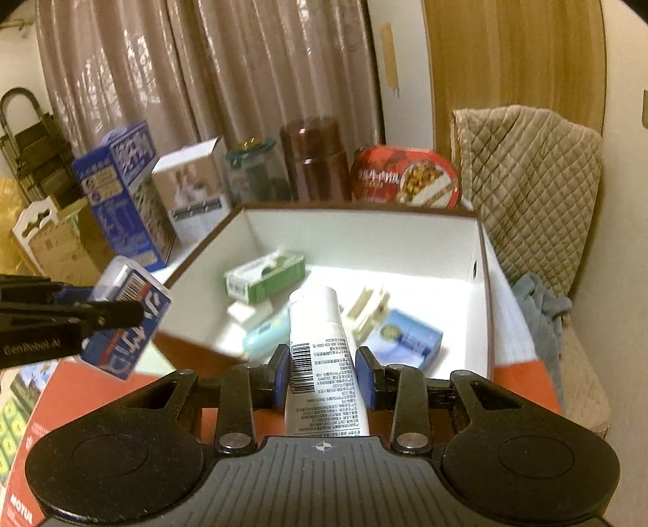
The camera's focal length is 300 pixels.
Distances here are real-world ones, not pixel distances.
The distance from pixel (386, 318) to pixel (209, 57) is 1.430 m.
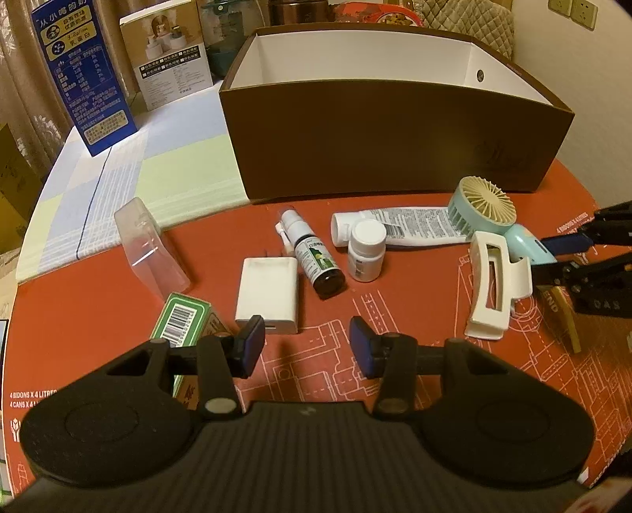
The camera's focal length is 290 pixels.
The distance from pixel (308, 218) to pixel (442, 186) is 0.141 m.
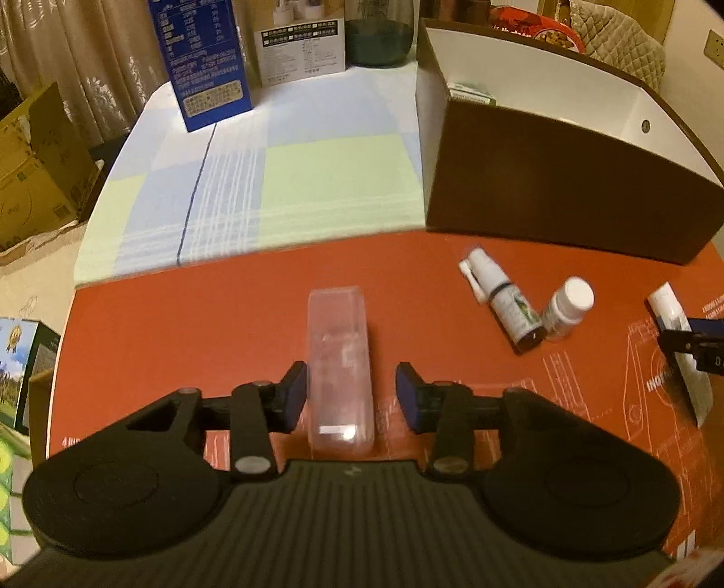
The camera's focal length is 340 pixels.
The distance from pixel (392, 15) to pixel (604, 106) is 0.338 m.
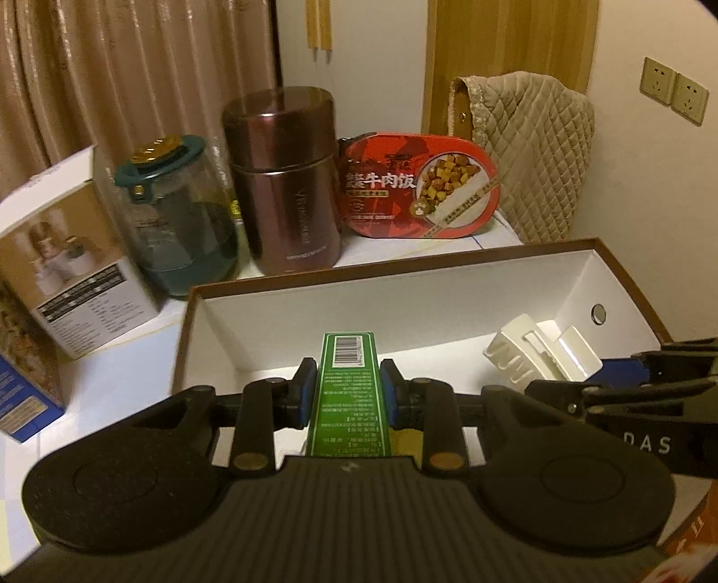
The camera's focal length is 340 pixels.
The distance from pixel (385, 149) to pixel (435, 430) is 0.347 m.
